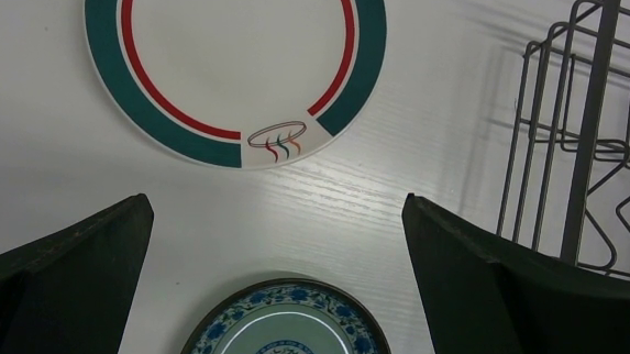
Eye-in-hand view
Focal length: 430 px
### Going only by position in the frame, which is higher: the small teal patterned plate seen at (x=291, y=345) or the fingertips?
The fingertips

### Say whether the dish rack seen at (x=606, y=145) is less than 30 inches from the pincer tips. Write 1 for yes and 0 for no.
1

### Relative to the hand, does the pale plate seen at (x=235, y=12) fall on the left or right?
Left

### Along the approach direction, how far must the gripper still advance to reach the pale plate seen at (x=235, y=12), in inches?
7.2 inches

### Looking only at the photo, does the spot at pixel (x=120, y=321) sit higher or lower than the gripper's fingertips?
Lower

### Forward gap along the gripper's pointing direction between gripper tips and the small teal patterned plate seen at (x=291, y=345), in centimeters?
0.6 centimeters

